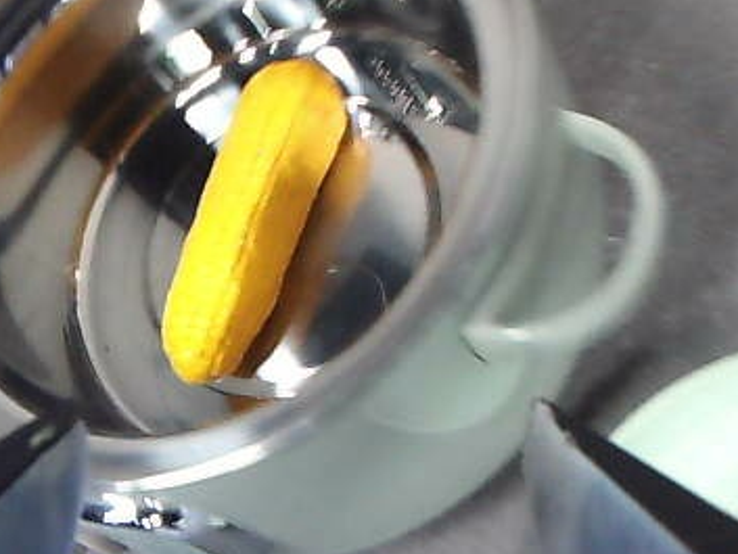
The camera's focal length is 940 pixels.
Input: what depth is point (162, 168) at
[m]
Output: 0.418 m
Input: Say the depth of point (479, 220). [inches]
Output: 10.1 in
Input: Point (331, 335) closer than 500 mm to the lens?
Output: Yes
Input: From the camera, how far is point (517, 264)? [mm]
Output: 263 mm
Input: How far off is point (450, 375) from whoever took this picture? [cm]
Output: 26.7 cm
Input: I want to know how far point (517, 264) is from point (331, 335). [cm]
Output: 12.5 cm
